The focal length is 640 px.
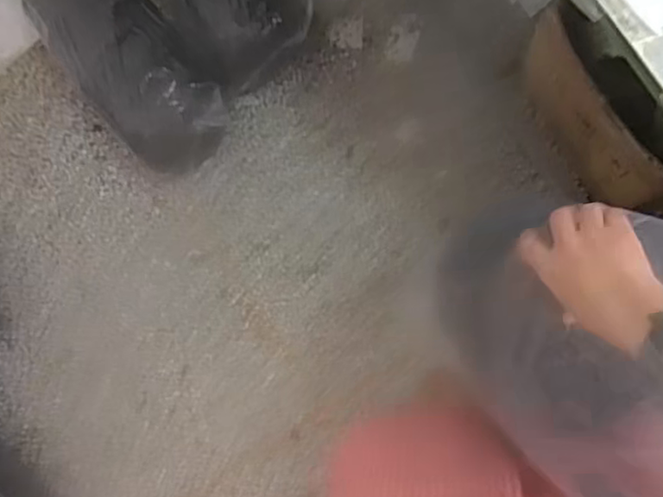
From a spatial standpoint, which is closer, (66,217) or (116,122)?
(116,122)

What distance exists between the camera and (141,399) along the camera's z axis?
1306mm

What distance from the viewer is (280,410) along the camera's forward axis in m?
1.266

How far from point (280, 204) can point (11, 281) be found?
601 mm

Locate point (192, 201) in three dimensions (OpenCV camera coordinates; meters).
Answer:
(-0.285, -0.092, 1.318)

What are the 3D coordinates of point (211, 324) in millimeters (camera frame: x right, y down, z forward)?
(-249, 160, 1304)

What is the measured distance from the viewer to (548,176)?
1.193m

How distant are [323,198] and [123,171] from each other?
42.2cm

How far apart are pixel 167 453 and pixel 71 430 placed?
22.5 centimetres

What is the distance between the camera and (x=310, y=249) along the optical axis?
4.198 feet

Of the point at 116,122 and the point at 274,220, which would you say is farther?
the point at 274,220

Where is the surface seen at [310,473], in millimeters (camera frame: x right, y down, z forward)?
(-44, 459, 1257)

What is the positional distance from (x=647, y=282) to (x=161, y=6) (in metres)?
1.184

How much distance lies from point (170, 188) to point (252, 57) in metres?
0.329

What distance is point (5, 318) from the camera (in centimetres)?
131.9

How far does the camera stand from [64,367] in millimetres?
1340

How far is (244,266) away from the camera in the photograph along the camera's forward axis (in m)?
1.300

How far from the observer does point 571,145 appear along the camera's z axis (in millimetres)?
1153

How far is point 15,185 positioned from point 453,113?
0.912m

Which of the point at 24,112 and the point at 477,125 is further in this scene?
the point at 24,112

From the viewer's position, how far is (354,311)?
49.27 inches
